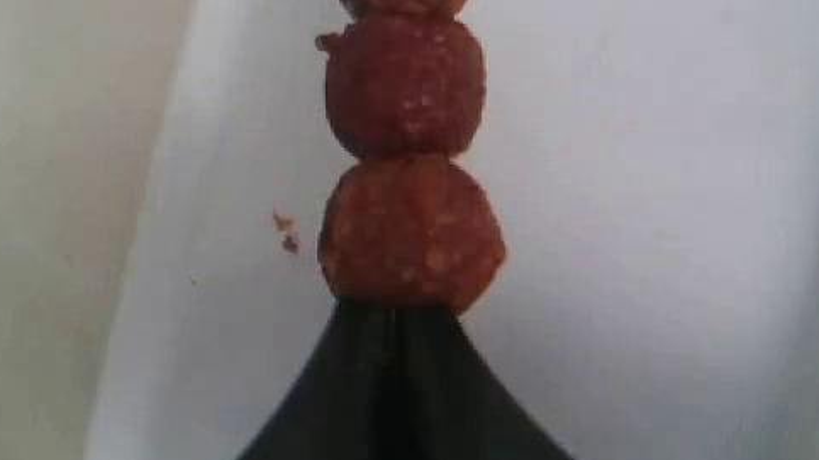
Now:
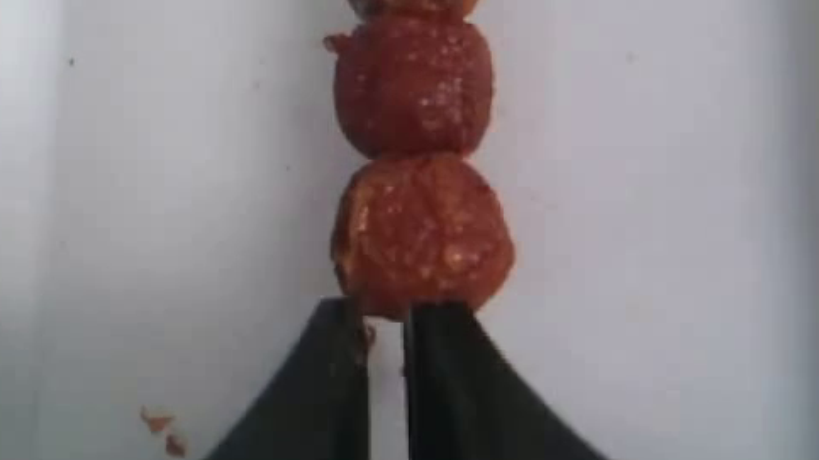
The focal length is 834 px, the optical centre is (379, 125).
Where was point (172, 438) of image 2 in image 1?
[289, 238]
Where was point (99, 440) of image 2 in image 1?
[242, 224]
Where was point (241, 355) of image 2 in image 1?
hidden
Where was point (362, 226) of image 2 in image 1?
moved
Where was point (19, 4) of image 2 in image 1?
out of view
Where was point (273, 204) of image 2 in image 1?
hidden
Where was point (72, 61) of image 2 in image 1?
out of view
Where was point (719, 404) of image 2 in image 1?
[714, 336]
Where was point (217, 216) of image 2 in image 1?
hidden
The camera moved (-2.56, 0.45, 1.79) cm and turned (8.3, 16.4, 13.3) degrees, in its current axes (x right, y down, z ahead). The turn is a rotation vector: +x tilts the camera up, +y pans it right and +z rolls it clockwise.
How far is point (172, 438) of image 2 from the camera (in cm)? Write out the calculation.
Same point in image 1: (289, 238)
Lens distortion: small
Corrected for the turn = (289, 238) rotated by (-8.3, -16.4, -13.3) degrees = (75, 427)
Shift in x = 75 - 172 = -97 px
Pixels from centre = 75 - 379 = -304 px
Depth = (focal length * move right - pixels from centre * move ahead) / shift = (834 * (-2.56) - (-304) * 1.79) / (-97) = (-2135.04 - (-544.16)) / (-97) = -1590.88 / (-97) = 16.4 cm
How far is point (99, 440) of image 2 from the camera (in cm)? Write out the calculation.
Same point in image 1: (242, 224)
Lens distortion: small
Corrected for the turn = (242, 224) rotated by (-8.3, -16.4, -13.3) degrees = (16, 427)
Shift in x = 16 - 99 = -83 px
Pixels from centre = 16 - 379 = -363 px
Depth = (focal length * move right - pixels from centre * move ahead) / shift = (834 * (-2.56) - (-363) * 1.79) / (-83) = (-2135.04 - (-649.77)) / (-83) = -1485.27 / (-83) = 17.9 cm
